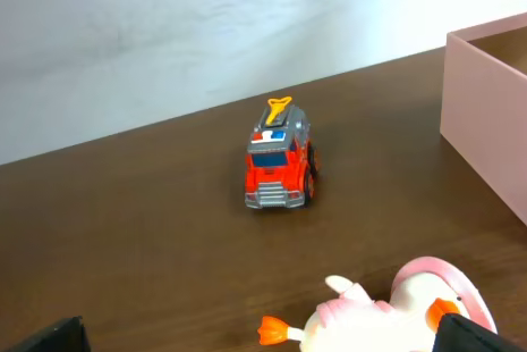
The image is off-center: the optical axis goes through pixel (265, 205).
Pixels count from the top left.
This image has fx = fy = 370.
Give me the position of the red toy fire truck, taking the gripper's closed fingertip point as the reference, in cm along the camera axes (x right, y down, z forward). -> (1.7, -6.0, 23.0)
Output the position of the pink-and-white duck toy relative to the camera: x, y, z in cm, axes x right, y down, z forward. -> (5.1, 6.7, 19.2)
